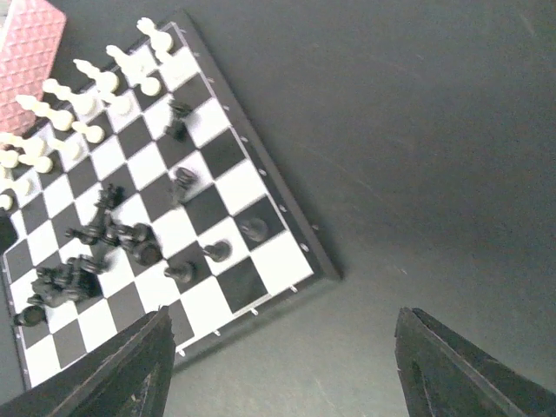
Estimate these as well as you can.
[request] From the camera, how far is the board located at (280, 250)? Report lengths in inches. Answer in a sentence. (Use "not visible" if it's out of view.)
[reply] The range from the camera to the board located at (280, 250) is 9.1 inches.
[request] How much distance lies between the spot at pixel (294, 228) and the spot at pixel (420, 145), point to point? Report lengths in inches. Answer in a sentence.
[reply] distance from the spot at pixel (294, 228) to the spot at pixel (420, 145) is roughly 4.1 inches
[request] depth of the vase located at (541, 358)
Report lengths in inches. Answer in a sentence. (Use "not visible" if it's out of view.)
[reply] not visible
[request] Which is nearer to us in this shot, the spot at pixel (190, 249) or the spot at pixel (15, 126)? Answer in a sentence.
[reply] The nearer to the camera, of the spot at pixel (190, 249) and the spot at pixel (15, 126), is the spot at pixel (190, 249).
